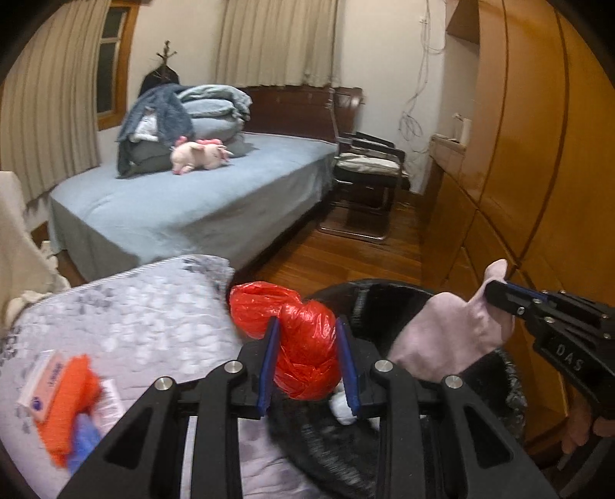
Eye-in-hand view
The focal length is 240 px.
Compared with the spot at pixel (156, 289), the spot at pixel (495, 194) is farther from the lens by 192 millimetres.
The spot at pixel (277, 127) lies at roughly 2094 millimetres from the camera.
The distance from the camera to the spot at pixel (221, 162) comes out to 1070 millimetres.
The spot at pixel (186, 317) lies at roughly 283 millimetres from the camera.
Comparing the spot at pixel (331, 200) with the spot at pixel (142, 306), the nearer to the camera is the spot at pixel (142, 306).
